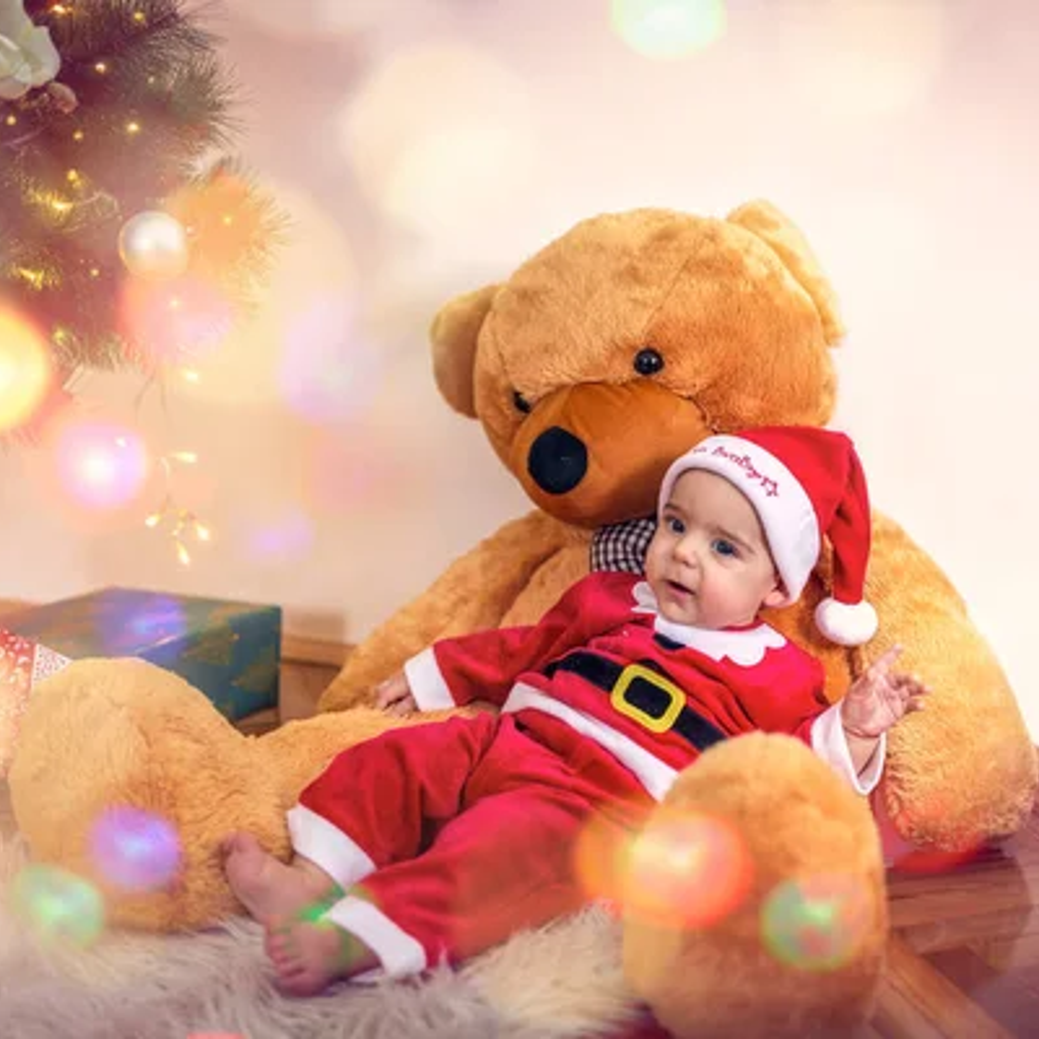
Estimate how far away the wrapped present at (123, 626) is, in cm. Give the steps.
Edges: (0, 620), (281, 654)
Real size ≈ 35.3 cm
Size in pixels = √((281 - 0)² + (654 - 620)²) = 283 px
Focal length ≈ 1130 px
Depth = focal length × real size / size in pixels = 1130 × 35.3 / 283 = 141.0 cm
